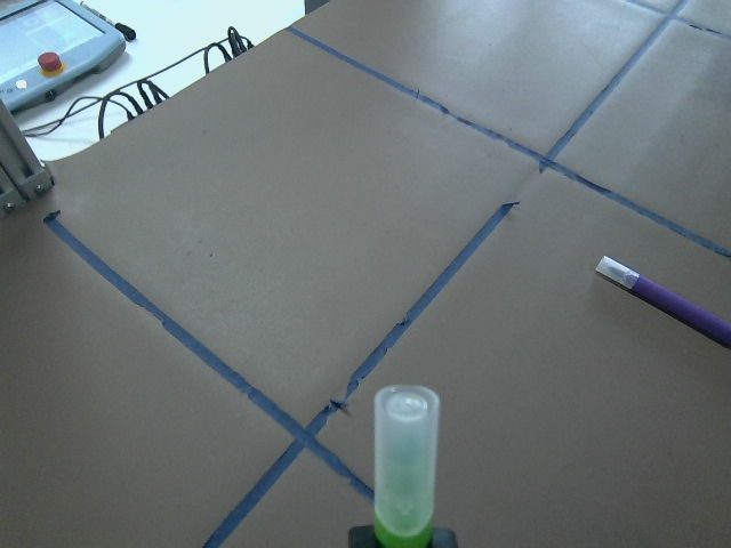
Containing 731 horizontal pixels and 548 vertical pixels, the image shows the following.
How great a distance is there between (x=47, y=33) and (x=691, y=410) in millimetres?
995

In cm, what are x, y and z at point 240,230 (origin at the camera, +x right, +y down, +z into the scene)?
(-12.4, -4.6, 52.3)

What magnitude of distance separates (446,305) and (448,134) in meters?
0.235

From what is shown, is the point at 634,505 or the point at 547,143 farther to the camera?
the point at 547,143

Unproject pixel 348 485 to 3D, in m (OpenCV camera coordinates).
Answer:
(-0.012, 0.152, 0.386)

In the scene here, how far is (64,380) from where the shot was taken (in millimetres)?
428

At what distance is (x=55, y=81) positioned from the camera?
76.7cm

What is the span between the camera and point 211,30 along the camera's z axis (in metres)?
0.900

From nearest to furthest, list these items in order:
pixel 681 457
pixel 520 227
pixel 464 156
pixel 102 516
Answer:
1. pixel 102 516
2. pixel 681 457
3. pixel 520 227
4. pixel 464 156

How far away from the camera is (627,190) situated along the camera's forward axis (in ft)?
1.861

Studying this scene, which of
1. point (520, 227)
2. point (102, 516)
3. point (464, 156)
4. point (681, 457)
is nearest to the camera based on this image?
point (102, 516)

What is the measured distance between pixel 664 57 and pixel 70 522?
2.759 ft

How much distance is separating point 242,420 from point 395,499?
28.0 cm

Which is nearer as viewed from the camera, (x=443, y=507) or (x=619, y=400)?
(x=443, y=507)

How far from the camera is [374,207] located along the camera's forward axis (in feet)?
1.788

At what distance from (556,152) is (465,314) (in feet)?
0.820

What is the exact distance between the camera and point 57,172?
0.559m

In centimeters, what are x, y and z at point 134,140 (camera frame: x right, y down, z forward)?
(-25.8, -15.2, 59.1)

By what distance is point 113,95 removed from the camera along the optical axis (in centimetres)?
67.9

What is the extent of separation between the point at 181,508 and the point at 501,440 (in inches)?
9.47

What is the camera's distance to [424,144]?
602 mm

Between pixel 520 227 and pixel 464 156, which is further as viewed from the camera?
pixel 464 156

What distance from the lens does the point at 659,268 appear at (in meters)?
0.507
